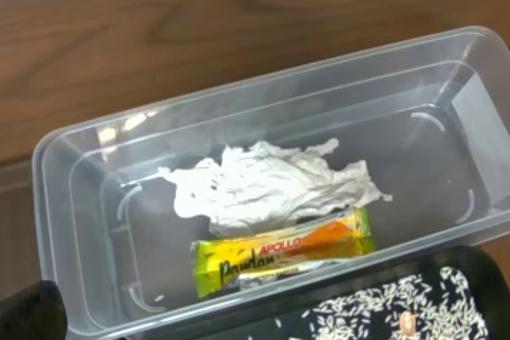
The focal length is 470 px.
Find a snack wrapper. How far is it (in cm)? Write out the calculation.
Pixel: (245, 262)
Edges: (194, 270), (370, 233)
Span in pixels = √((370 − 194)² + (270 − 233)²) = 180 px
True span ≈ 13.5 cm
Depth = focal length × true span ÷ span in pixels = 470 × 13.5 ÷ 180 = 35.2 cm
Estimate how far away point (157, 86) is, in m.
0.422
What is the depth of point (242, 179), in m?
0.370
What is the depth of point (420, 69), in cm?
35.5
